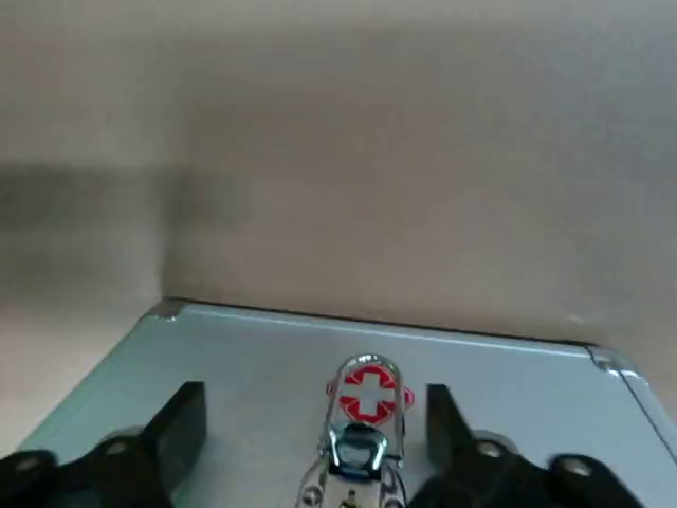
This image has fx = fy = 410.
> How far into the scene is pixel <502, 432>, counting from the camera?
Around 152mm
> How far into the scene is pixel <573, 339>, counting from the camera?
Around 206mm
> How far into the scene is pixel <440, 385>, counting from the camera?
Around 135mm
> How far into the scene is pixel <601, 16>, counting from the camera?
Around 142mm
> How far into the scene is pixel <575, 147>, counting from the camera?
Around 164mm
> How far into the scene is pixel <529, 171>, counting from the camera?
Around 171mm
